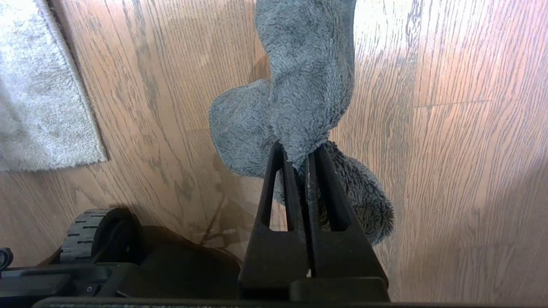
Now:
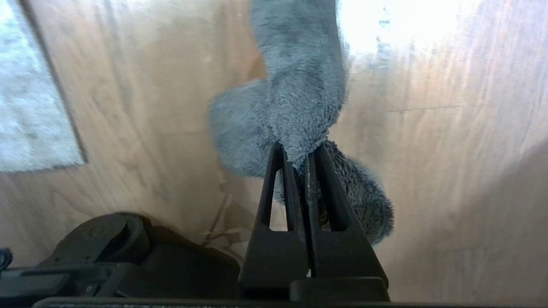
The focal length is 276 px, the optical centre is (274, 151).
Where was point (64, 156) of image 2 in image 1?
[87, 153]
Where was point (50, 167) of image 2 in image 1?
[73, 165]
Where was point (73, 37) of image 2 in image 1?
[99, 32]
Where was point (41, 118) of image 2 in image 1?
[65, 116]
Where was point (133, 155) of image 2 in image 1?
[157, 153]
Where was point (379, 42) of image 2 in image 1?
[409, 36]
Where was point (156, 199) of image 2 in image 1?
[178, 198]
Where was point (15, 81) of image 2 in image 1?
[41, 78]
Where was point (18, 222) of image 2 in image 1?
[39, 221]
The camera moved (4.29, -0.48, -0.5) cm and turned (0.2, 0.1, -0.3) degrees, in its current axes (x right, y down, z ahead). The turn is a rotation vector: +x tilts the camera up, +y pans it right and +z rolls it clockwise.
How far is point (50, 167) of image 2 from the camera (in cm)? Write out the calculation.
In image 1: (73, 165)
Lens distortion: small
With the camera's turn undone = (73, 165) rotated by (-0.2, -0.1, 0.3) degrees = (72, 165)
Disparity in x = 72 - 50 = 22 px
Pixels from centre = 72 - 274 = -202 px
Depth = (focal length * move right - pixels from centre * move ahead) / disparity = (276 * 4.29 - (-202) * (-0.5)) / 22 = (1184.04 - 101) / 22 = 1083.04 / 22 = 49.2 cm
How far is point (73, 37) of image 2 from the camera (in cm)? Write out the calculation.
In image 1: (99, 32)
Lens distortion: small
With the camera's turn undone = (99, 32) rotated by (-0.2, -0.1, 0.3) degrees = (99, 32)
Disparity in x = 99 - 73 = 26 px
Pixels from centre = 99 - 274 = -175 px
Depth = (focal length * move right - pixels from centre * move ahead) / disparity = (276 * 4.29 - (-175) * (-0.5)) / 26 = (1184.04 - 87.5) / 26 = 1096.54 / 26 = 42.2 cm
